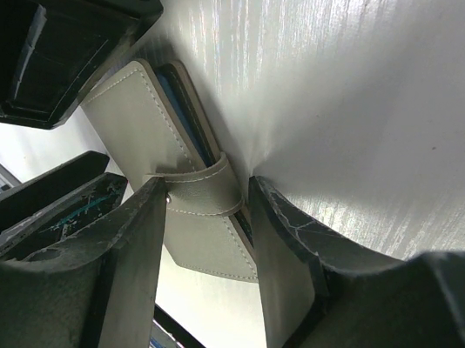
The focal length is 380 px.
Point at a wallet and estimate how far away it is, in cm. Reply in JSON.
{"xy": [142, 108], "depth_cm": 15.3}
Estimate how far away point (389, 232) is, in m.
0.118
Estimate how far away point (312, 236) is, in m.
0.087
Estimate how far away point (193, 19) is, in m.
0.130
